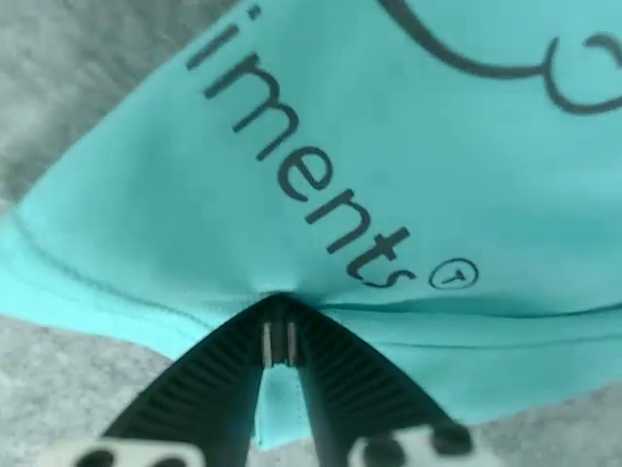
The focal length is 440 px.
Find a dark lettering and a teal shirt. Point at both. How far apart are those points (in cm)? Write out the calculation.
Dark lettering: pixel (294, 161), depth ≈ 10.1 cm
Teal shirt: pixel (402, 164), depth ≈ 10.3 cm
Difference across the image ≈ 2.5 cm
Depth difference = 10.3 - 10.1 = 0.2 cm
Distance = √(difference across the image² + depth difference²) = √(2.5² + 0.2²) = 2.5 cm
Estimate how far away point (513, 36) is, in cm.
9.4
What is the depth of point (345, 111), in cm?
9.7
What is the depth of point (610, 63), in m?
0.10
